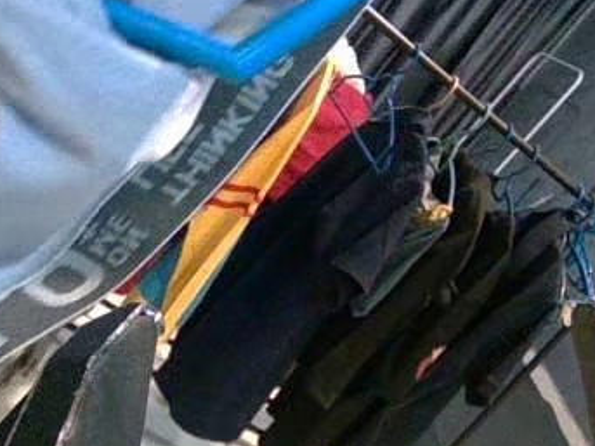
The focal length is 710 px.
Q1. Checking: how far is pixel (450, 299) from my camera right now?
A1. 0.932 meters

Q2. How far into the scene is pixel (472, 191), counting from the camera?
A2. 0.915 meters

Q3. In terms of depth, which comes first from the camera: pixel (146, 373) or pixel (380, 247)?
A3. pixel (146, 373)

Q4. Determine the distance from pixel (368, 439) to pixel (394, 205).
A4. 0.356 meters

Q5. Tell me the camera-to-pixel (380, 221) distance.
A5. 0.896 meters

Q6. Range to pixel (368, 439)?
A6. 1.005 meters

